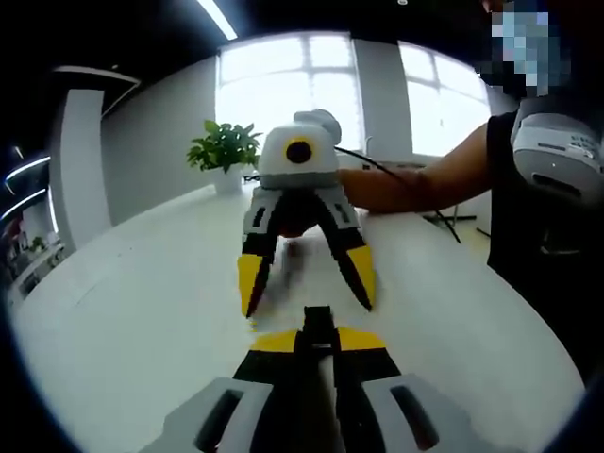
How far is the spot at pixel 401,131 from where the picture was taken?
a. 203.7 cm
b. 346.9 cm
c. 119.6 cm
a
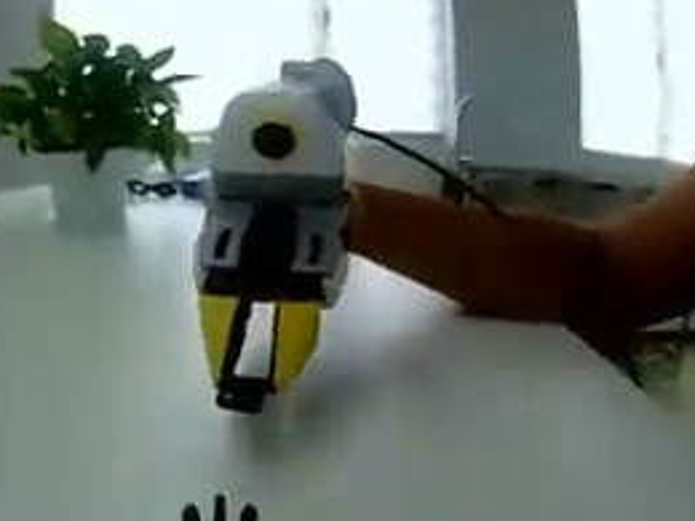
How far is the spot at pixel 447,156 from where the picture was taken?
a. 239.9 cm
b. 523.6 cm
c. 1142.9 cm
a
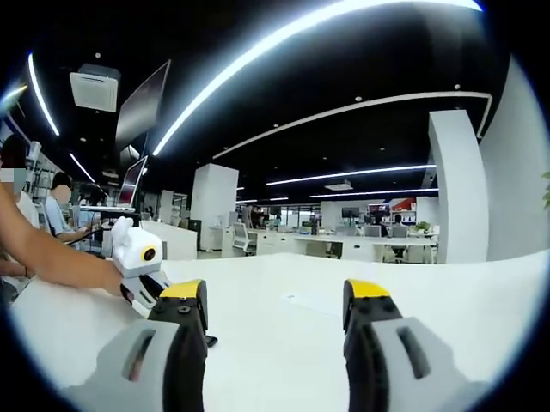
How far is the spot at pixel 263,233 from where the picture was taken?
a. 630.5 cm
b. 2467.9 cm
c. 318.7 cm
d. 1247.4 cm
c
